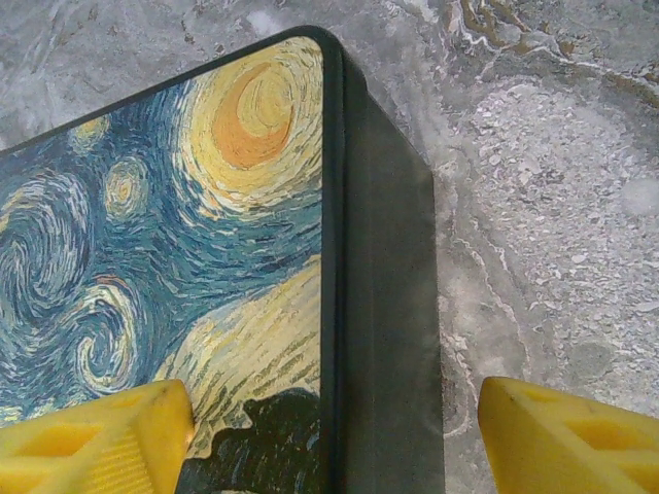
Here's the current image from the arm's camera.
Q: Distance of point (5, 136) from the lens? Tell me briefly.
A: 0.367 m.
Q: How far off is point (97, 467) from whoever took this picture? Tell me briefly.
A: The camera is 0.060 m from point (97, 467).
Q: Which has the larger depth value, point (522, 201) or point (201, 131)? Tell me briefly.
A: It would be point (522, 201).
